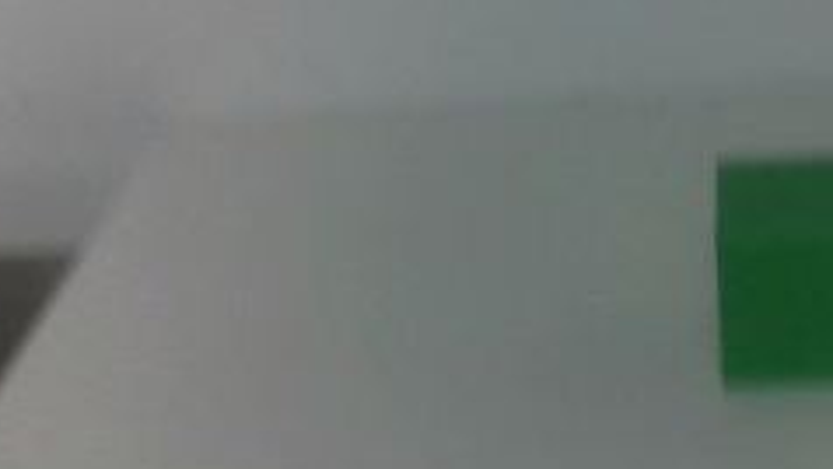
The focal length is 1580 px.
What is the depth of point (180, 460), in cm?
45.2
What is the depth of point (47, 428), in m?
0.472
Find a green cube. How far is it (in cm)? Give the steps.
Location: (806, 208)
Opposite edges: (808, 159), (808, 379)
Size in pixels = 379 - 159 = 220 px
Actual size: about 6.8 cm
Distance from the camera = focal length * actual size / size in pixels = 1580 * 6.8 / 220 = 48.8 cm
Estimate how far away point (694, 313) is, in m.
0.507
